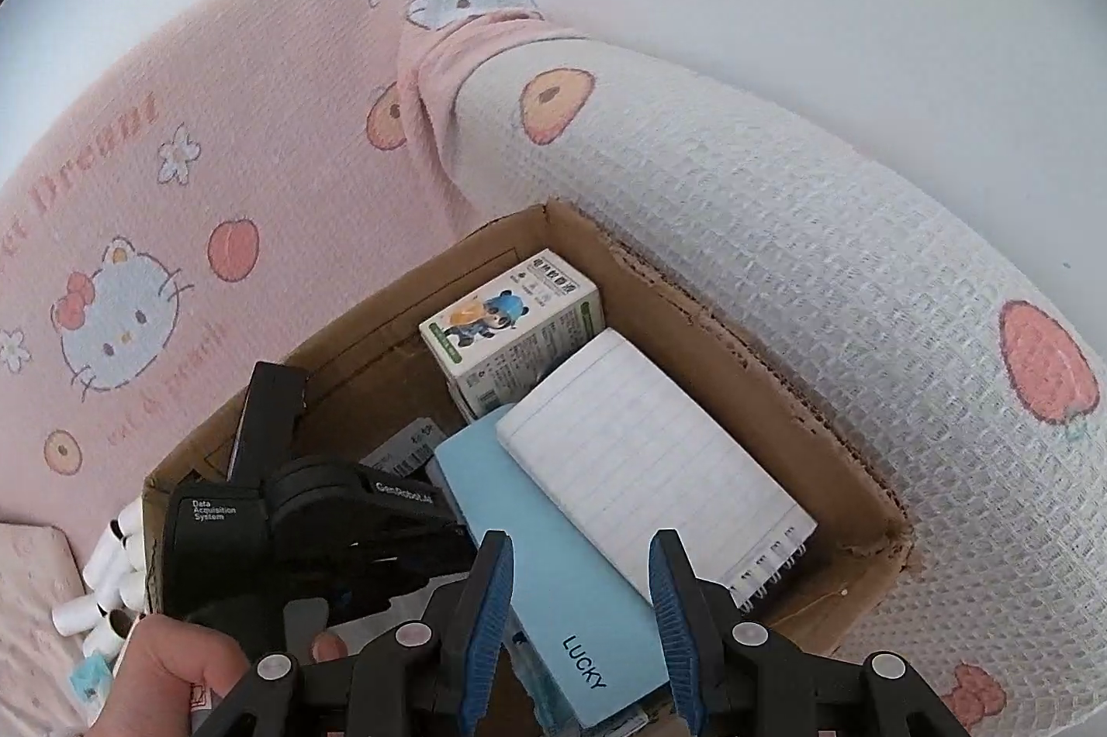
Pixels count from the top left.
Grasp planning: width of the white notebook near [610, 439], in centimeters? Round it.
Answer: Best guess: 7 centimeters.
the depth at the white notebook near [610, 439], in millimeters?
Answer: The camera is 202 millimeters from the white notebook near [610, 439].
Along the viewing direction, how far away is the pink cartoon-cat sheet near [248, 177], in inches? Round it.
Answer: The camera is 15 inches from the pink cartoon-cat sheet near [248, 177].
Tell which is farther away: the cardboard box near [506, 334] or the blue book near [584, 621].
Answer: The more distant is the cardboard box.
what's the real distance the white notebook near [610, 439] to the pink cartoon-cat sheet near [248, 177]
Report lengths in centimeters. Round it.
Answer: The distance is about 48 centimeters.
